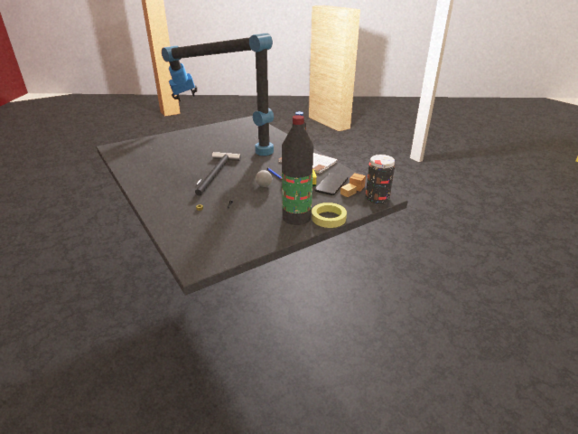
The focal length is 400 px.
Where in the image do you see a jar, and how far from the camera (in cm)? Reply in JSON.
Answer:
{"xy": [379, 178], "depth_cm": 123.1}

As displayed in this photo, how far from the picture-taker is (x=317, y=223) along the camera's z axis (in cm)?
117.6

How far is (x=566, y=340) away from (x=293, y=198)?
4.593 ft

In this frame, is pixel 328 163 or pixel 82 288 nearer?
pixel 328 163

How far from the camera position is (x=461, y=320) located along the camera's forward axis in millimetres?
1770

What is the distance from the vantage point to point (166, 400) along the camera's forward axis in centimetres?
144.1

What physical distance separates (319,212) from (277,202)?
14.6 cm

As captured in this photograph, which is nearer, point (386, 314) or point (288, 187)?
point (288, 187)

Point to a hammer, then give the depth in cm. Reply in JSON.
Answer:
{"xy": [217, 169], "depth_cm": 144.7}

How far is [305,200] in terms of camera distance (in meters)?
1.139

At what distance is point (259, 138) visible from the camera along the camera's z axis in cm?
158.6

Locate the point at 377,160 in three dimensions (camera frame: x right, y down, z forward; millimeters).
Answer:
(272, -174, 1230)

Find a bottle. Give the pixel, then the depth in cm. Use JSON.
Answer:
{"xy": [297, 174], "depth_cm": 108.8}

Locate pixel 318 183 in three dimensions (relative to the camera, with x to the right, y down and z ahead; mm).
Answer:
(103, -116, 1399)

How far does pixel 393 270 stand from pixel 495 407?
2.554ft

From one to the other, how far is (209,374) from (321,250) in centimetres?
93.4

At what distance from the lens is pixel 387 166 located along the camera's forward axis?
1213 mm

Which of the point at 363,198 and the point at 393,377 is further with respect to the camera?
the point at 393,377

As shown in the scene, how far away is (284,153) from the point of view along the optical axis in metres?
1.078

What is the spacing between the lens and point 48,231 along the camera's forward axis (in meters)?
2.364

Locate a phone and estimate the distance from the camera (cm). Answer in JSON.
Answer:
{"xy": [331, 183], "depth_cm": 138.1}
